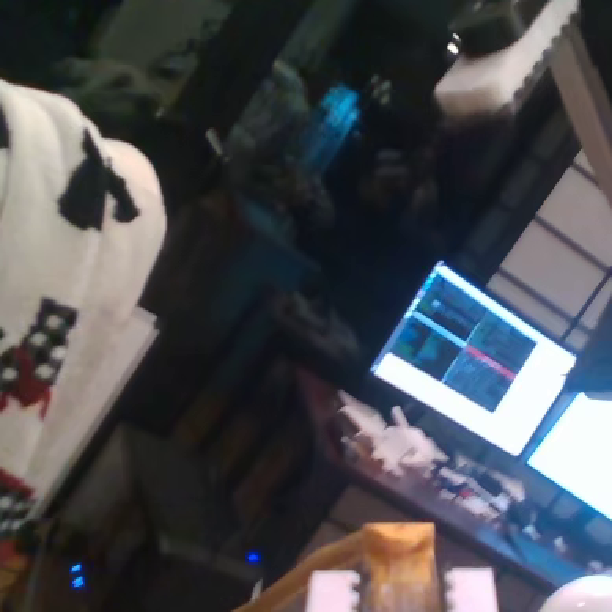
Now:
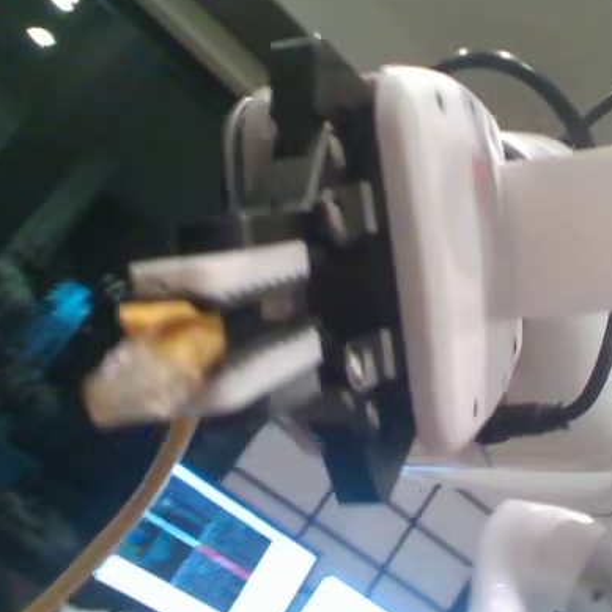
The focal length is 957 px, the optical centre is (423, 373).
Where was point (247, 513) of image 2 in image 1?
[512, 315]
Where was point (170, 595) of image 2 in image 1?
[441, 391]
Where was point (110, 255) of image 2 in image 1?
[376, 55]
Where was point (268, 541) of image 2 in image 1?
[532, 343]
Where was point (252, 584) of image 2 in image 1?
[517, 384]
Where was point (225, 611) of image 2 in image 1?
[492, 408]
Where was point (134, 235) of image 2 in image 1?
[399, 33]
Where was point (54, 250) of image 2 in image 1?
[324, 54]
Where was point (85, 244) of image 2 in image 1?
[353, 46]
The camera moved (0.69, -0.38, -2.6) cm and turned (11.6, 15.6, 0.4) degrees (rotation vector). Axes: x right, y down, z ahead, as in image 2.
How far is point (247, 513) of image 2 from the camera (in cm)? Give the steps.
Same point in image 1: (512, 315)
Lens distortion: small
With the camera's turn undone = (512, 315) rotated by (-11.6, -15.6, -0.4) degrees = (248, 512)
Parallax in x = 248 - 247 = 1 px, too small to triangulate
Depth ≈ 234.0 cm
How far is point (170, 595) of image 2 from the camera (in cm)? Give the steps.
Same point in image 1: (441, 391)
Lens distortion: small
With the camera's turn undone = (441, 391) rotated by (-11.6, -15.6, -0.4) degrees = (172, 594)
Parallax in x = 172 - 170 = 2 px, too small to triangulate
Depth ≈ 225.2 cm
